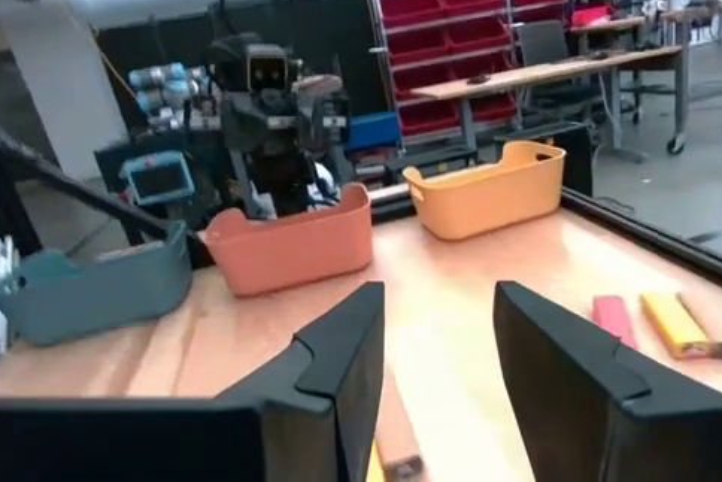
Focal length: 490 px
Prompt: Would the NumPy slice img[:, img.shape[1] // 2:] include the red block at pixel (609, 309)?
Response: yes

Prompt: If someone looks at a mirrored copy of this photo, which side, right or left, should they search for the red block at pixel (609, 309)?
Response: left

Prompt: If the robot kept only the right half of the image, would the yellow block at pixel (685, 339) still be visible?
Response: yes

